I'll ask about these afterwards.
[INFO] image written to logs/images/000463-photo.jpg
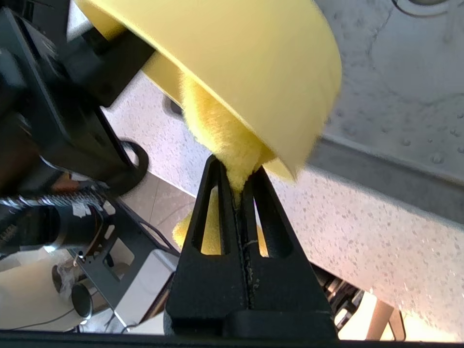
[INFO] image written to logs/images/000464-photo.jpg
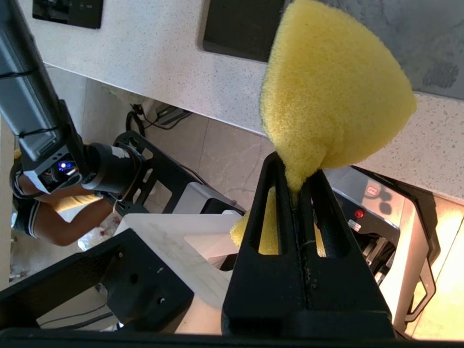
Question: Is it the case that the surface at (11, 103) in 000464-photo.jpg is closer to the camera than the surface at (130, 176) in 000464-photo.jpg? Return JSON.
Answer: {"result": true}

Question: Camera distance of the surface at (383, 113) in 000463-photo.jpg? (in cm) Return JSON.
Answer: {"result_cm": 51.7}

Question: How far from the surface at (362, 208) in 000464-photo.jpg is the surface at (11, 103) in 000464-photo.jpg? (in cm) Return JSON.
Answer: {"result_cm": 91.6}

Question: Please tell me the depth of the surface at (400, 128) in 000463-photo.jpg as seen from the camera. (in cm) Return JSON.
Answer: {"result_cm": 50.7}

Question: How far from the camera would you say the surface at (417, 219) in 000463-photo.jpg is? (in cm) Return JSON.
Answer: {"result_cm": 31.8}

